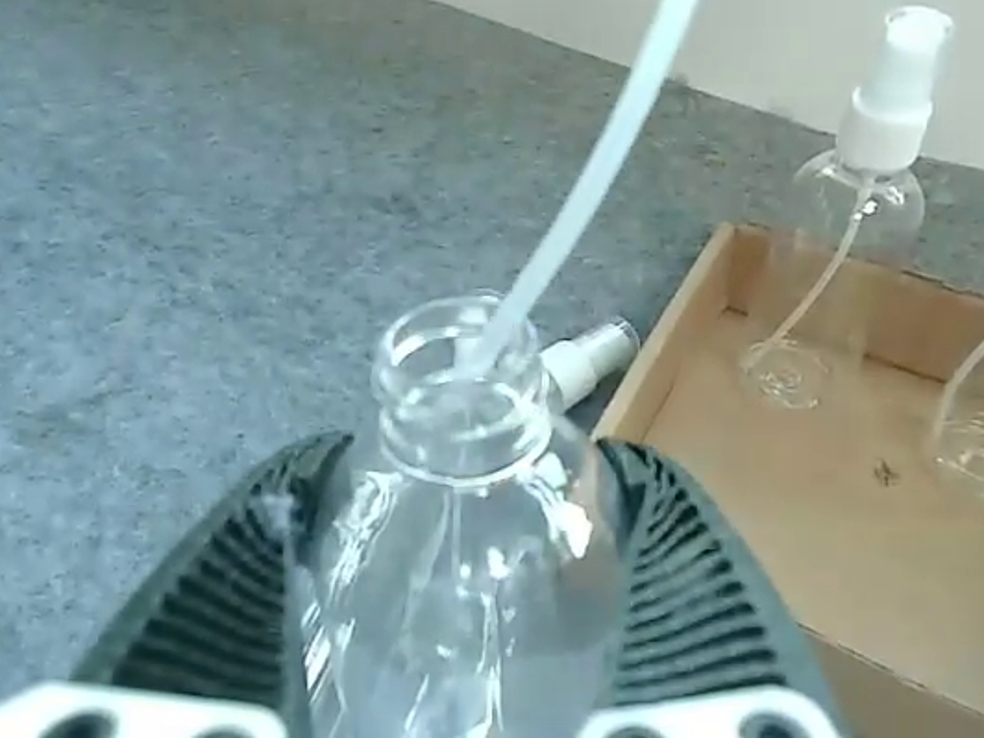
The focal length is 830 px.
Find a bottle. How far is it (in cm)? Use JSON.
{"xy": [855, 200], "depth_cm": 25.0}
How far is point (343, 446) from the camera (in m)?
0.11
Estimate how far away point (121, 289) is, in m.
0.34
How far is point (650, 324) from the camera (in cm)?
33.8
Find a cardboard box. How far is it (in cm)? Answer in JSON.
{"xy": [933, 594], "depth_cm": 25.0}
